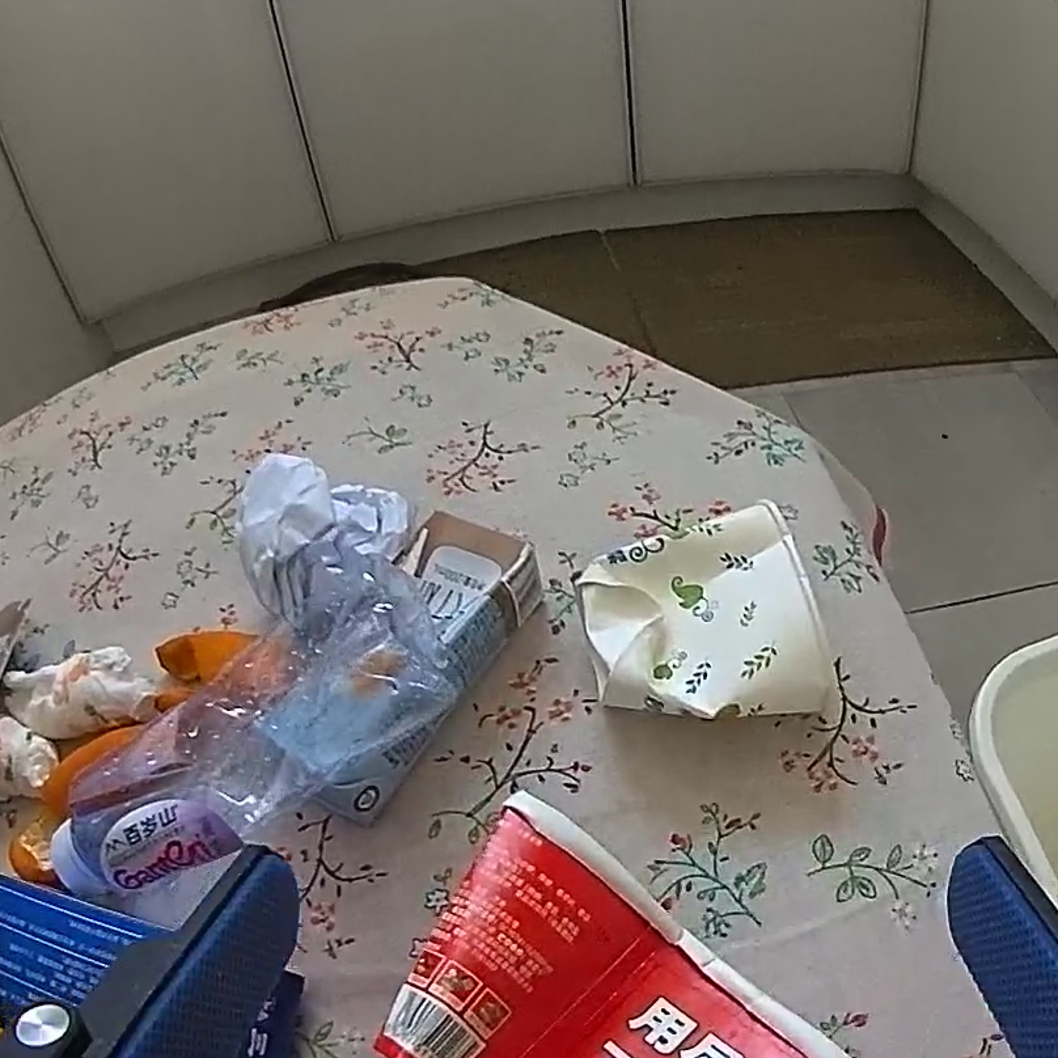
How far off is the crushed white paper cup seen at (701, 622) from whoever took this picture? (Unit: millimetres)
Roughly 288 millimetres.
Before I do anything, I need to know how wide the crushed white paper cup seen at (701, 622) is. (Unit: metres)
Close to 0.079 metres.
